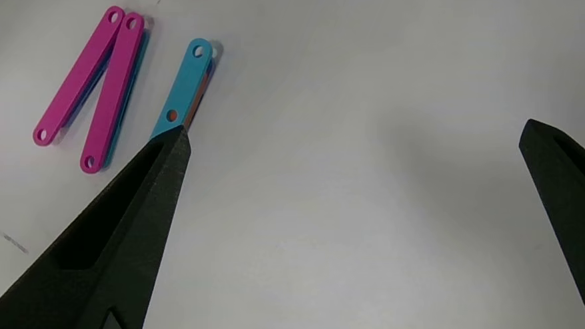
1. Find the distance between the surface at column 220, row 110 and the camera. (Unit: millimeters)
around 317 millimeters
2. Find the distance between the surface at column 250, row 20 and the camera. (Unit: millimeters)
around 318 millimeters
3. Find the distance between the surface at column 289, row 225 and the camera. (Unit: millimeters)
around 285 millimeters
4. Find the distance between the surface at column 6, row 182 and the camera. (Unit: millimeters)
around 388 millimeters
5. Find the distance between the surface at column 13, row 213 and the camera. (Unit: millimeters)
around 381 millimeters
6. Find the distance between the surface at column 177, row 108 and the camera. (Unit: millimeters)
around 317 millimeters
